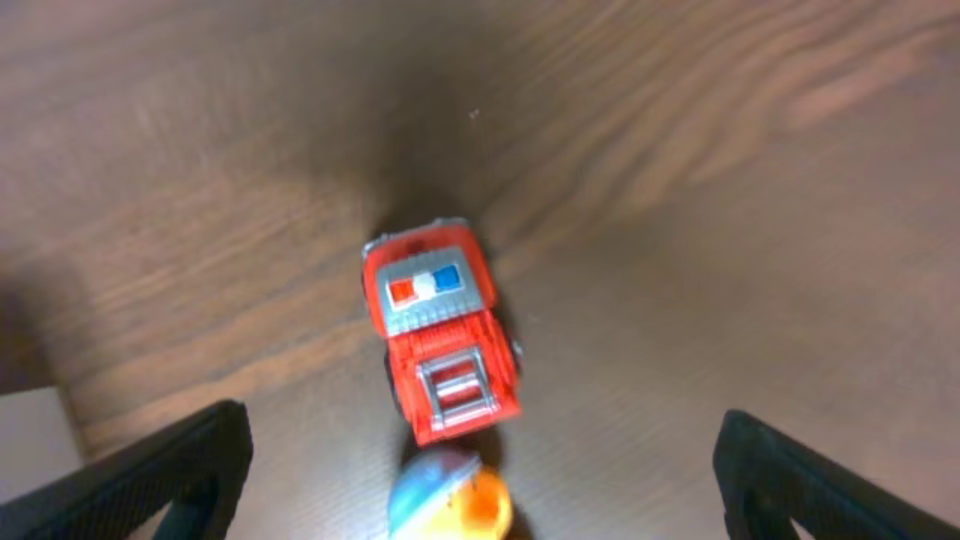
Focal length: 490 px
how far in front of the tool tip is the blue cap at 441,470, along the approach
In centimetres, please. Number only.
9.1
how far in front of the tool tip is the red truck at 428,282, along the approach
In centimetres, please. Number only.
10.3
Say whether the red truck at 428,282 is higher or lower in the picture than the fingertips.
Higher.
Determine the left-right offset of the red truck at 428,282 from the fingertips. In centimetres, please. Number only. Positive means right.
-1.9
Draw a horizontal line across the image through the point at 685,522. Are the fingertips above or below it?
Above.
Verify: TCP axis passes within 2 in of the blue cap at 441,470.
No.
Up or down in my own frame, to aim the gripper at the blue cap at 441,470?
down
